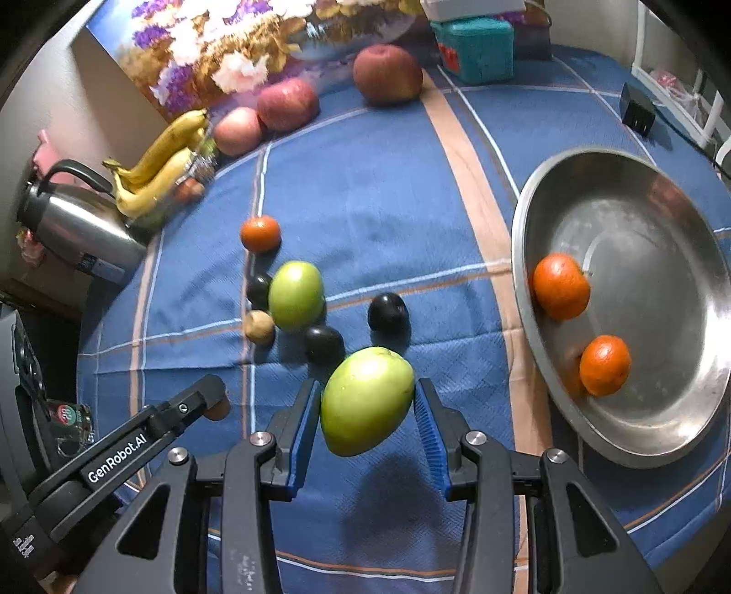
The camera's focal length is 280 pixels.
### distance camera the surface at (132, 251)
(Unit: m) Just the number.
0.333

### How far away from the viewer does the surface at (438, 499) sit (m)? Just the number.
0.147

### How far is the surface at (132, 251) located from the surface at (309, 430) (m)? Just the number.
0.457

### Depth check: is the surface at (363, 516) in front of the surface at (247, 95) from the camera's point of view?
Yes.

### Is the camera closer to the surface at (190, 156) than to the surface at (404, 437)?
No.

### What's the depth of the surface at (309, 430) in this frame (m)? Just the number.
0.089

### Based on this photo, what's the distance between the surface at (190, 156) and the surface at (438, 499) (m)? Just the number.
0.452

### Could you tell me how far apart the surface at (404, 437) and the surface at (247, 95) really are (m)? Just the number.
0.454

